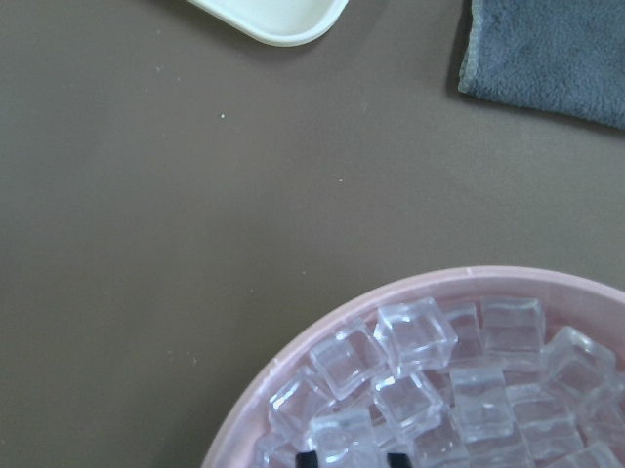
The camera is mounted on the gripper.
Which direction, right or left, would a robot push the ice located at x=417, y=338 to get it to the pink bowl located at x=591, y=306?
Right.
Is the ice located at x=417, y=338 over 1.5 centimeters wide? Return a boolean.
True
